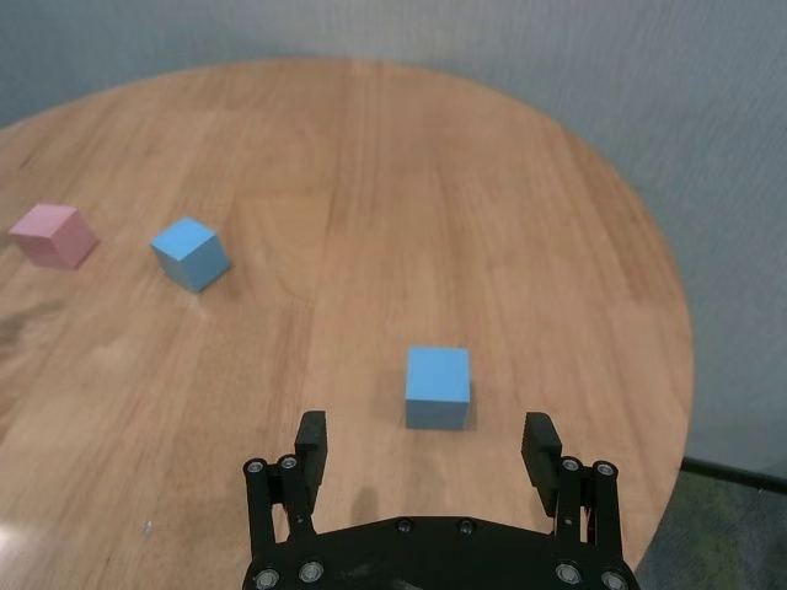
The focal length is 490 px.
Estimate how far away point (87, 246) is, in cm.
33.5
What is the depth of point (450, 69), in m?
0.512
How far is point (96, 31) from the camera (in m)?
0.589
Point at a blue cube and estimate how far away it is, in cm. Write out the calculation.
Pixel: (192, 258)
Opposite edges: (170, 226), (211, 280)
Span in the image = sqrt((211 - 170)^2 + (280 - 226)^2) = 68 px
Real span ≈ 4.2 cm
Depth = focal length * real span / span in the image = 490 * 4.2 / 68 = 30.3 cm
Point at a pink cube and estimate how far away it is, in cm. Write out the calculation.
Pixel: (53, 234)
Opposite edges: (31, 259), (79, 214)
Span in the image = sqrt((79 - 31)^2 + (259 - 214)^2) = 66 px
Real span ≈ 4.4 cm
Depth = focal length * real span / span in the image = 490 * 4.4 / 66 = 32.7 cm
